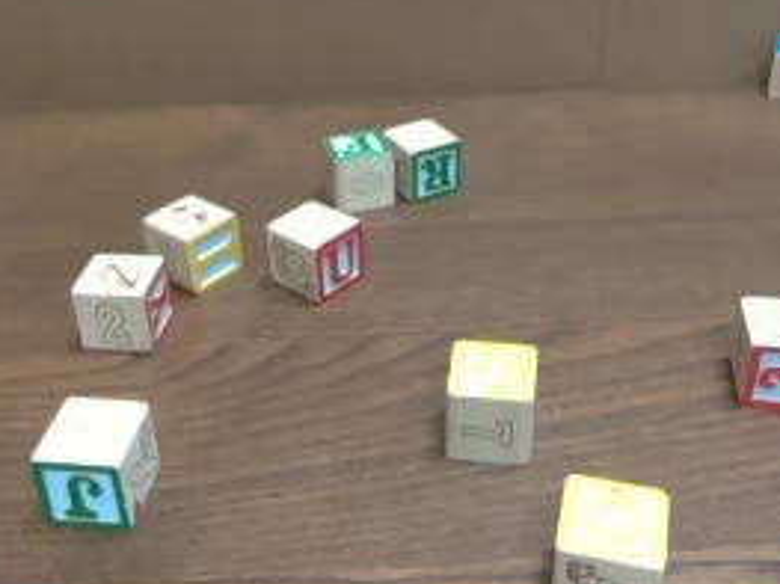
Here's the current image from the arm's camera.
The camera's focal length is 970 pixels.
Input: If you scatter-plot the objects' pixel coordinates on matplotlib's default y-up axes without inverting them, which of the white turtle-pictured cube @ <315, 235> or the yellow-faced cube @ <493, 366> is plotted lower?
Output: The white turtle-pictured cube
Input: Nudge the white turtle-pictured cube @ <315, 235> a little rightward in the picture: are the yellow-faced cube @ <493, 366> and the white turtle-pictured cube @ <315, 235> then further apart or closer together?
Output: Closer together
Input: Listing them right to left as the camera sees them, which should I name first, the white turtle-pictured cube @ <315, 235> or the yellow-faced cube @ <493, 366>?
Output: The yellow-faced cube
